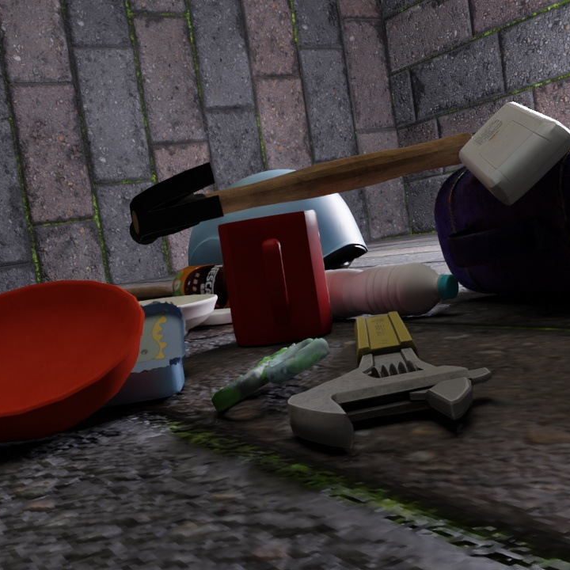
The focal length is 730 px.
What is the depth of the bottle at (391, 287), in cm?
61.4
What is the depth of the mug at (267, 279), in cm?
57.1
